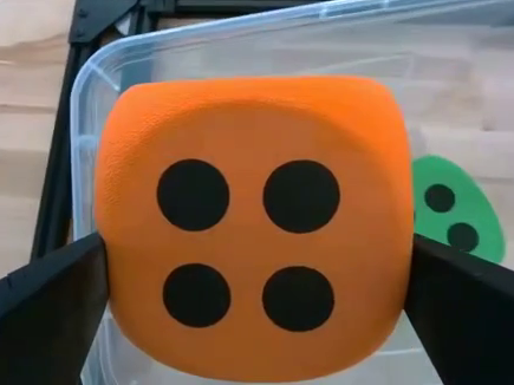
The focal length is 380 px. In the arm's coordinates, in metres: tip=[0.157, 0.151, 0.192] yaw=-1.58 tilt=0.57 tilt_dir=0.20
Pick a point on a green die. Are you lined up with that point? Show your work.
Green die: pixel (455, 214)
Spot straight below the gripper: (253, 242)
Gap right in the picture ≈ 0.112 m
Gap up in the picture ≈ 0.019 m
Picture right, in the arm's axes = (cos(yaw), sin(yaw)) = (cos(-1.58), sin(-1.58)) = (-0.009, -1.000)
Picture up, in the arm's axes = (-sin(yaw), cos(yaw)) = (1.000, -0.009)
Move = gap right · picture right + gap up · picture up = 0.112 · (-0.009, -1.000) + 0.019 · (1.000, -0.009) = (0.018, -0.112) m
New position = tip + move = (0.157, 0.151) + (0.018, -0.112) = (0.175, 0.039) m
Distance to move = √(0.018² + (-0.112)²) = 0.113 m
Lined up (within 0.02 m)? 0.113 ≥ 0.02, so no
